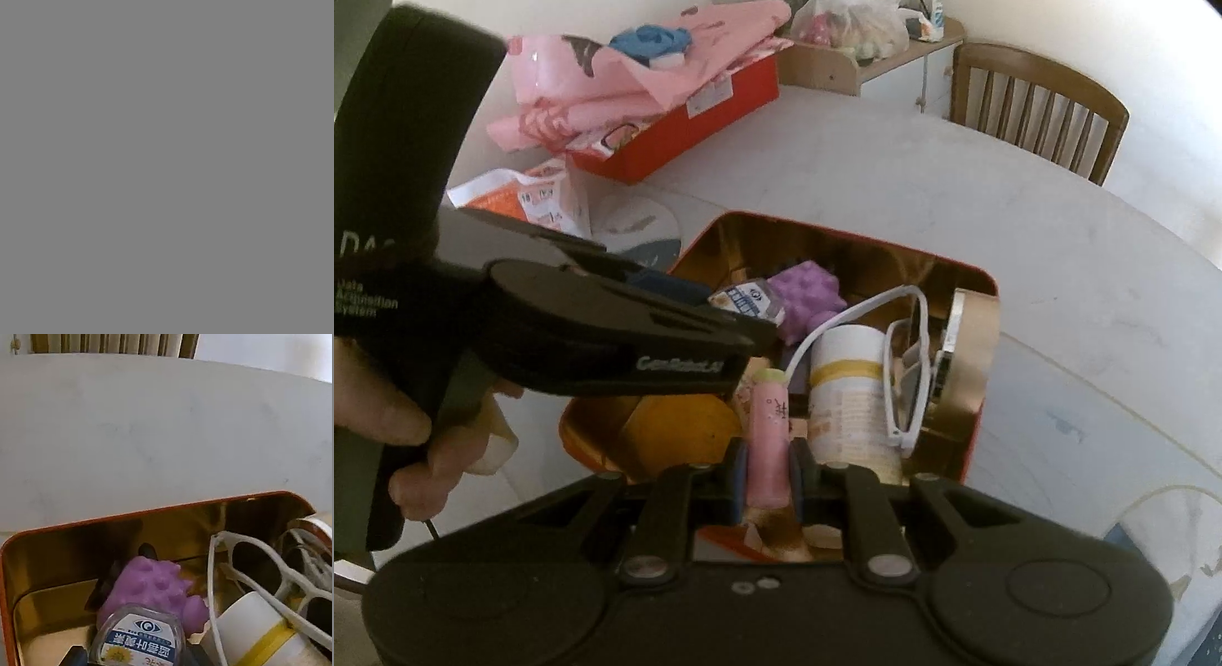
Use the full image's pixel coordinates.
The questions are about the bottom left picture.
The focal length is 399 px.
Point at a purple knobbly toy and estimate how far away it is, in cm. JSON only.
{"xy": [156, 584], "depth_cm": 19.3}
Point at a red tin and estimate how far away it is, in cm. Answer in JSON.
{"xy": [4, 589], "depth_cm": 17.5}
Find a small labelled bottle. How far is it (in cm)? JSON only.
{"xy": [138, 650], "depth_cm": 15.5}
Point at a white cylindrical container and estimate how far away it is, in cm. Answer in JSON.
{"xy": [257, 637], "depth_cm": 18.0}
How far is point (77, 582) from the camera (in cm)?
23.6
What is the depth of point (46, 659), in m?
0.22
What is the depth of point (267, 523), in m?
0.25
